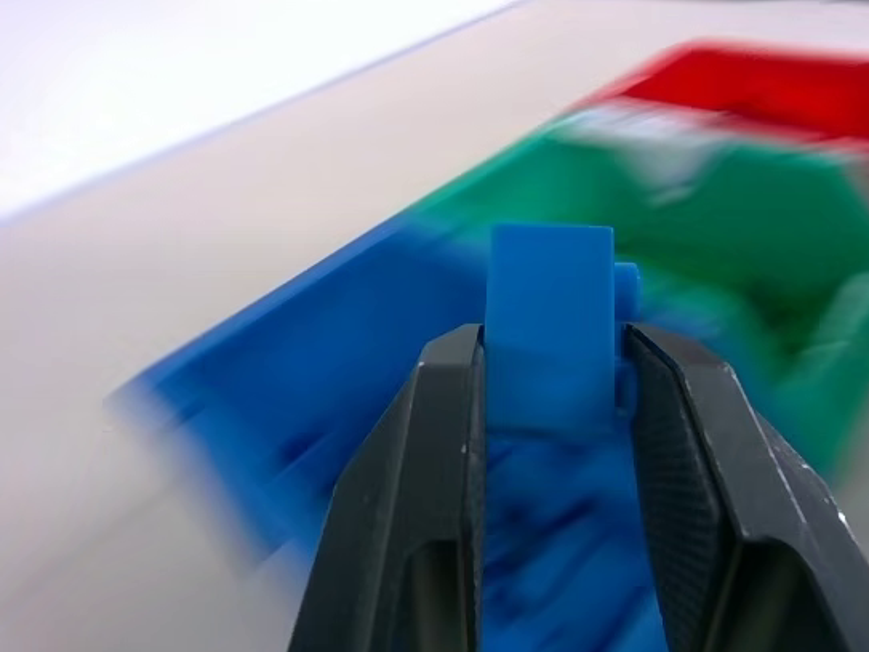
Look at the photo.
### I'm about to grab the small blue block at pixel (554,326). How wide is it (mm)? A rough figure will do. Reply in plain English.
I'd estimate 19 millimetres.

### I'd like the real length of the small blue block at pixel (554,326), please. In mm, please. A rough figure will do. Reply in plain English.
Looks like 30 millimetres.

